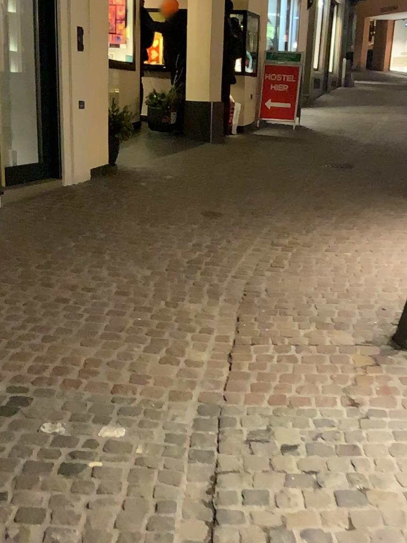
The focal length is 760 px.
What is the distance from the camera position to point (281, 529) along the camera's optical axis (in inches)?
88.2

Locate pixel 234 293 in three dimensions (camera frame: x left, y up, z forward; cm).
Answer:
(-18, -13, 435)

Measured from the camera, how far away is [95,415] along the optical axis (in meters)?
2.89

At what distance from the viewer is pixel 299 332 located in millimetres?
3771

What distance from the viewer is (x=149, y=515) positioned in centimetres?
229

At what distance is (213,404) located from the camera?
303cm

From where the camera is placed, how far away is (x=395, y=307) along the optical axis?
4159mm

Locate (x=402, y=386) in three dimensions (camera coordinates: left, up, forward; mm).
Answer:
(-848, -489, 3172)

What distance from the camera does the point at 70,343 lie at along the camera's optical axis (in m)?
3.56

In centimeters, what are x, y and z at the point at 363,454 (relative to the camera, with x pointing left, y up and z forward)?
(-57, -65, 265)

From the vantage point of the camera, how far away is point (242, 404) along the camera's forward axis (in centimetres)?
304

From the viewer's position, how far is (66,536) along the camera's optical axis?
2168 mm
